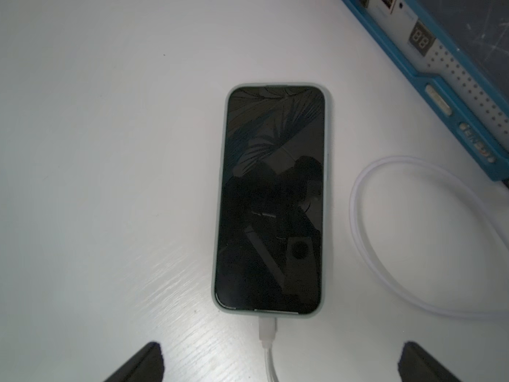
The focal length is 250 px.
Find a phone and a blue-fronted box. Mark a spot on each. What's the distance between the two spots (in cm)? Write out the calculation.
Phone: at (269, 196), depth ≈ 16.8 cm
Blue-fronted box: at (465, 94), depth ≈ 15.0 cm
Difference in the image plane ≈ 13.4 cm
Depth difference = 16.8 - 15.0 = 1.8 cm
Distance = √(difference in the image plane² + depth difference²) = √(13.4² + 1.8²) = 13.5 cm
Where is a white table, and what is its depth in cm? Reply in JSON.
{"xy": [50, 188], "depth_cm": 18.7}
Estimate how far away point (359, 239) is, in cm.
16.8
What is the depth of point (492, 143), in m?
0.15
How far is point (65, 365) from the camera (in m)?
0.17
